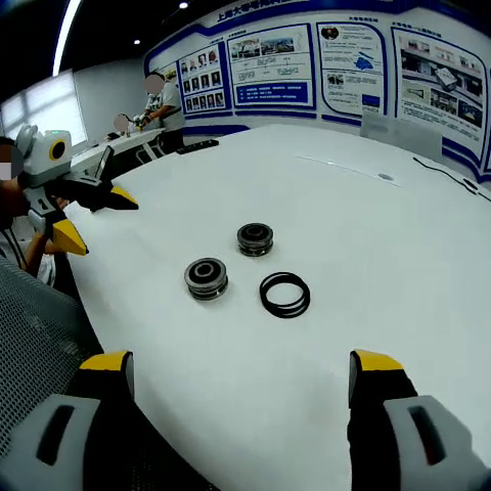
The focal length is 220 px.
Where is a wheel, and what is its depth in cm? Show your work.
Position in the image: (207, 278)
Opposite edges: (184, 279), (227, 279)
Span in the image = 227 - 184 = 43 px
Real span ≈ 4.1 cm
Depth = focal length × real span / span in the image = 220 × 4.1 / 43 = 21.0 cm
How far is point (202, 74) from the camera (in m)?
2.315
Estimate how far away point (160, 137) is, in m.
1.943
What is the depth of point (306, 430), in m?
0.105
